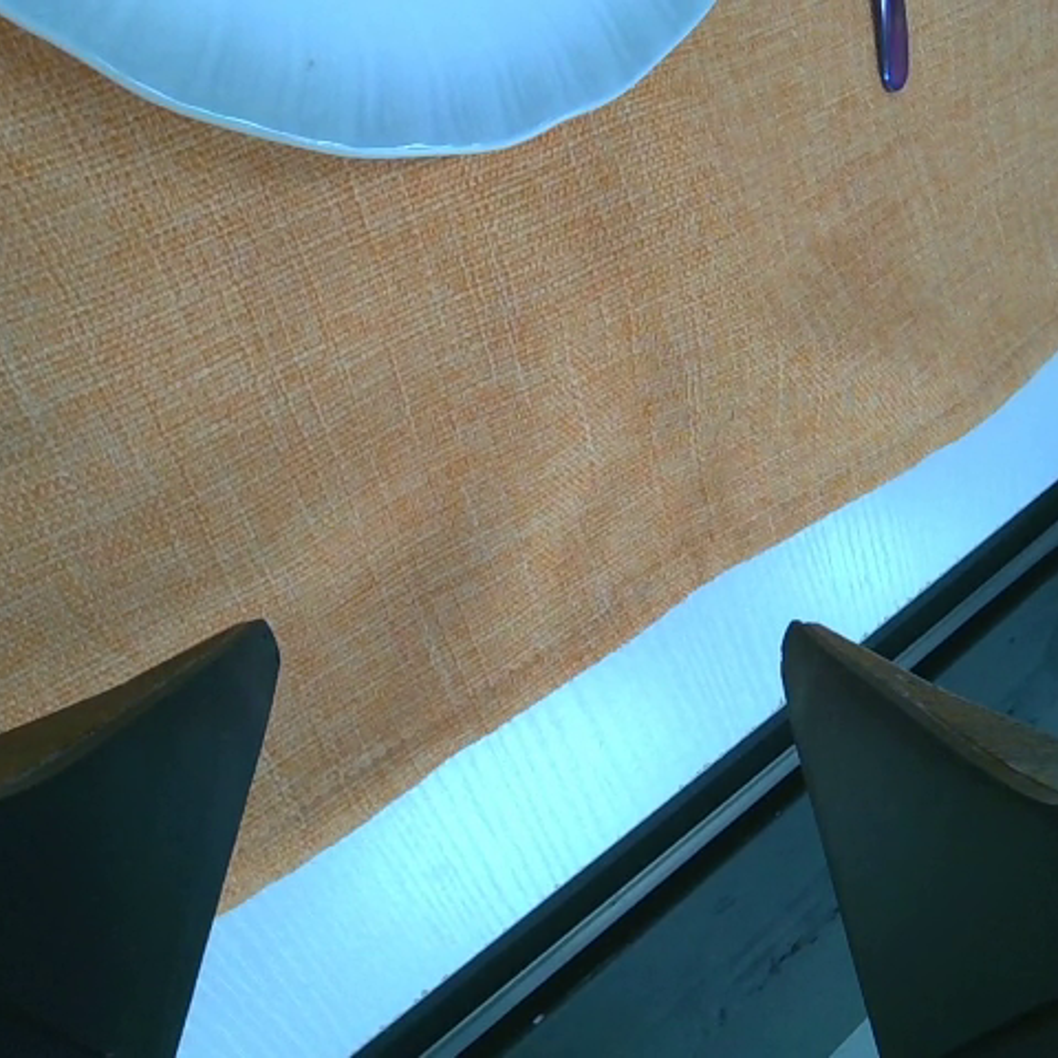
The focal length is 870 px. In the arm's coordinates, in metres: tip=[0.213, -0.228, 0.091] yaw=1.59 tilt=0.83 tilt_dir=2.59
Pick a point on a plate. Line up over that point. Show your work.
Plate: pixel (360, 78)
Going straight down, the gripper lands at: (376, 557)
Error right in the image ≈ -0.012 m
Error up in the image ≈ 0.097 m
Image right, in the arm's axes = (cos(yaw), sin(yaw)) = (cos(1.59), sin(1.59)) = (-0.019, 1.000)
Image up, in the arm's axes = (-sin(yaw), cos(yaw)) = (-1.000, -0.019)
Move = error right × image right + error up × image up = -0.012 × (-0.019, 1.000) + 0.097 × (-1.000, -0.019) = (-0.097, -0.014) m
Target = tip + move = (0.213, -0.228) + (-0.097, -0.014) = (0.116, -0.242) m
Distance to move = √((-0.097)² + (-0.014)²) = 0.098 m
Lined up already (within 0.02 m)? 0.098 ≥ 0.02, so no
